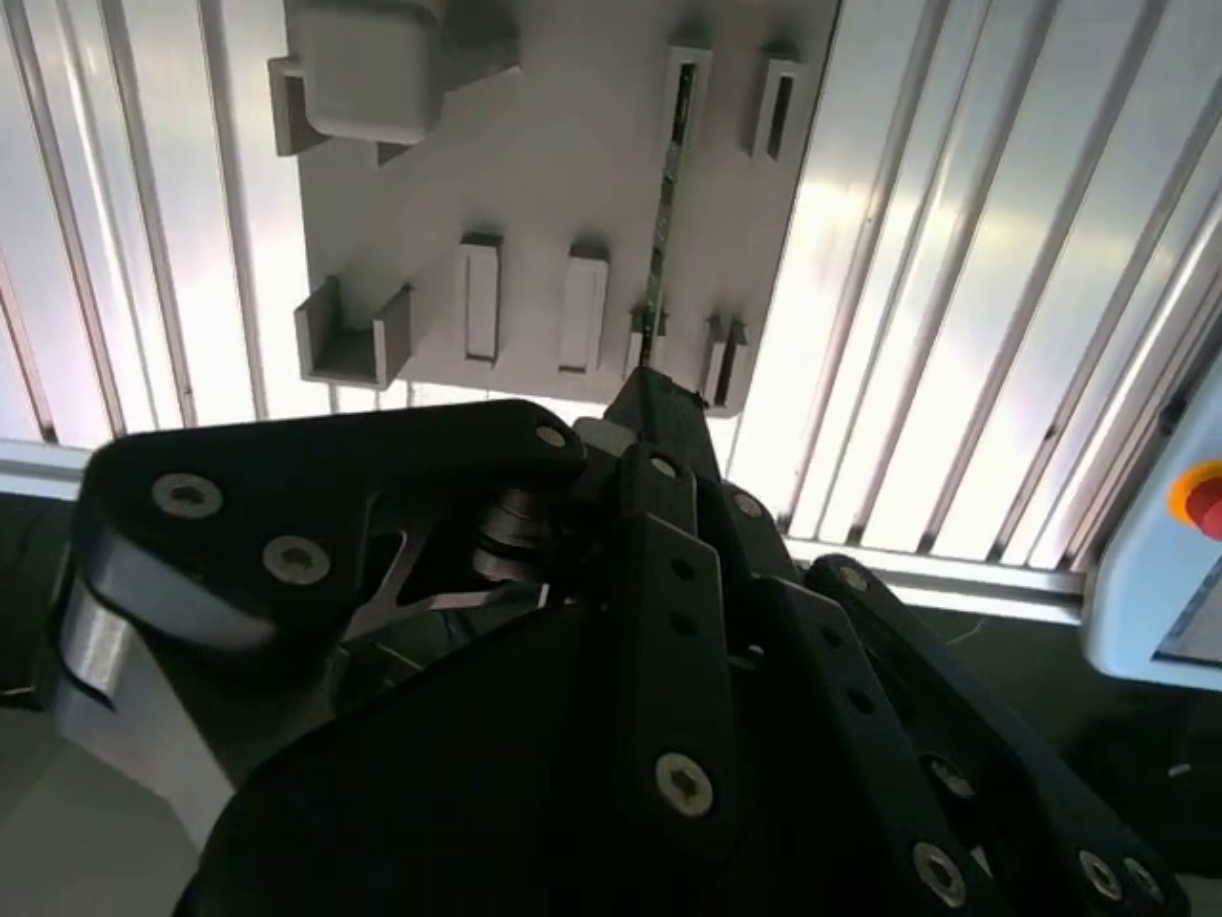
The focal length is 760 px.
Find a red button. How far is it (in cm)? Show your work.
Location: (1203, 507)
Endpoints: (1203, 482), (1203, 532)
Apparent span = 532 - 482 = 50 px
Physical span: about 2.2 cm
Distance = focal length * physical span / apparent span = 760 * 2.2 / 50 = 33.4 cm
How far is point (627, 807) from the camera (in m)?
0.06
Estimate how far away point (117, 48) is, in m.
0.30
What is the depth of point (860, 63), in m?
0.29
